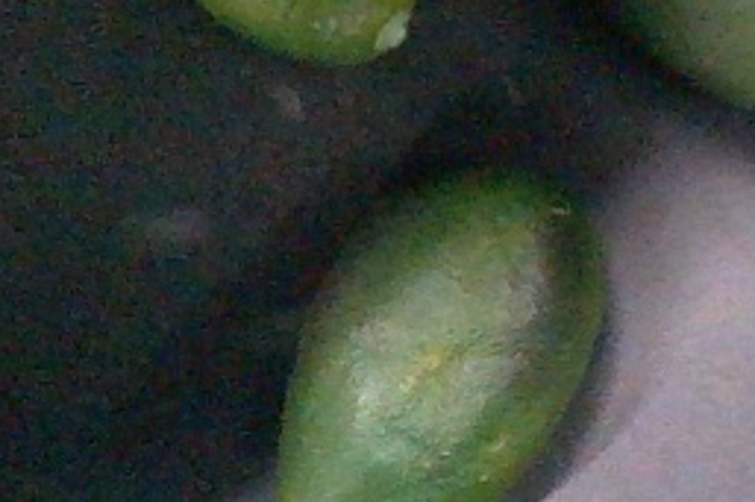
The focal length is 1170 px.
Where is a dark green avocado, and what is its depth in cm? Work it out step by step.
Position in the image: (439, 368)
Endpoints: (309, 308), (549, 445)
Apparent size = √((549 - 309)² + (445 - 308)²) = 276 px
Physical size ≈ 5.7 cm
Distance from the camera = focal length · physical size / apparent size = 1170 · 5.7 / 276 = 24.2 cm
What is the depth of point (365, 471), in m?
0.229
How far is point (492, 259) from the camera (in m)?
0.229
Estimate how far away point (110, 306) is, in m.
0.294
